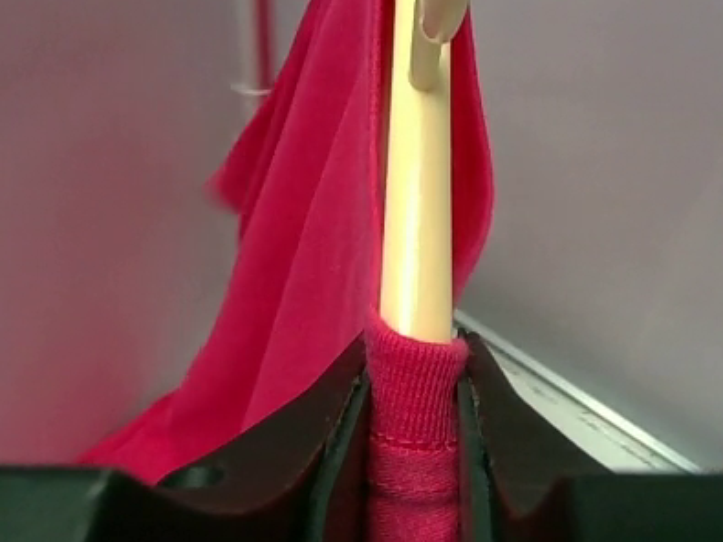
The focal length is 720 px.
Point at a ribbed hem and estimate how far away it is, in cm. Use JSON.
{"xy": [416, 376], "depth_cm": 11.3}
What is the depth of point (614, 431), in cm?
58.7
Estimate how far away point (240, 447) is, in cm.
8.6
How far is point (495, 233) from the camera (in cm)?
61.9
